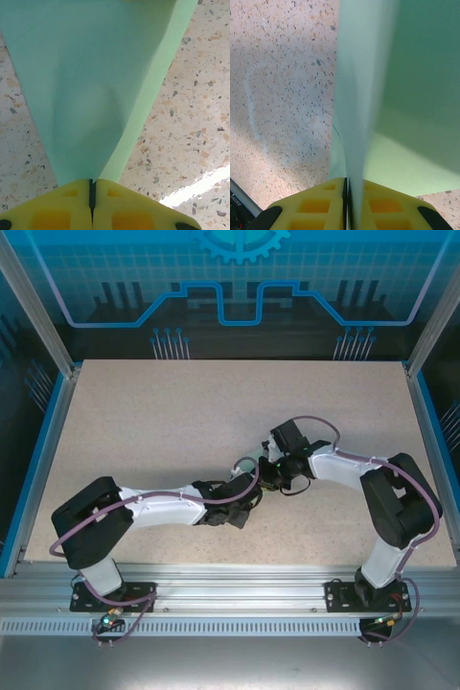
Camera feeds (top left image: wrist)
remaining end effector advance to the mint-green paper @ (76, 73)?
0.037 m.
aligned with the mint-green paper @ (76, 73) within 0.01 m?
No.
